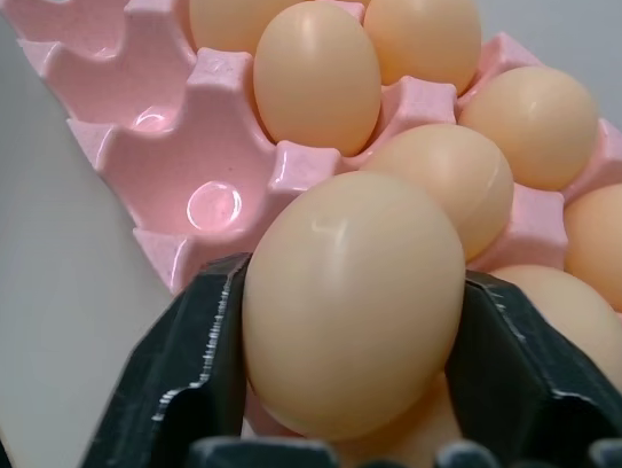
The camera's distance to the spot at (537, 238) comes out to 12.2 centimeters.
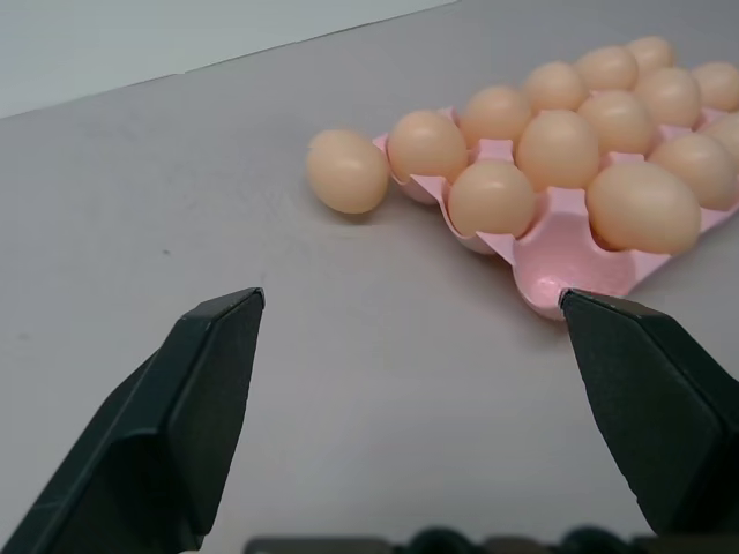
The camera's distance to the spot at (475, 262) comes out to 22.2 centimeters.
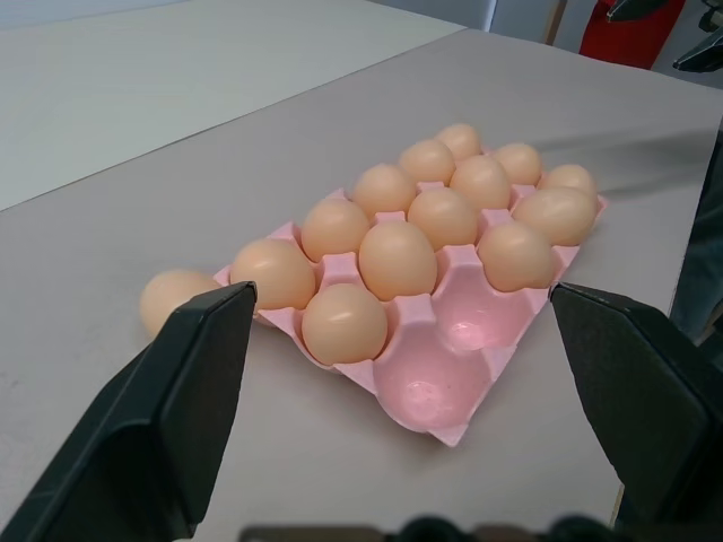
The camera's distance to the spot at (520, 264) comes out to 21.9 centimeters.
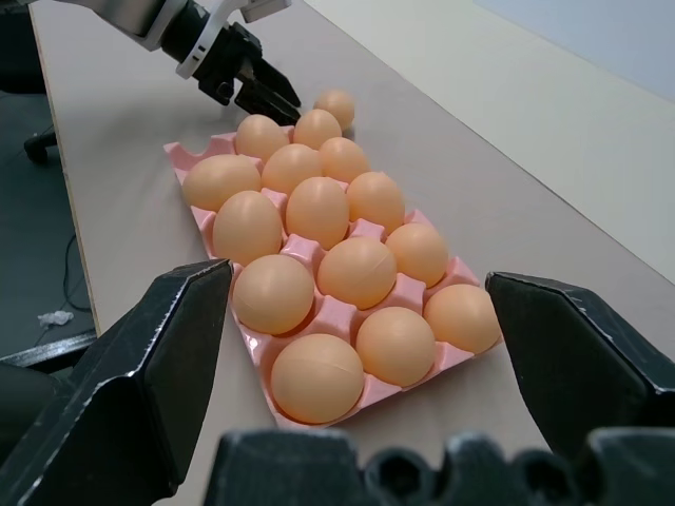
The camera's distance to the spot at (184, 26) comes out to 32.9 centimeters.
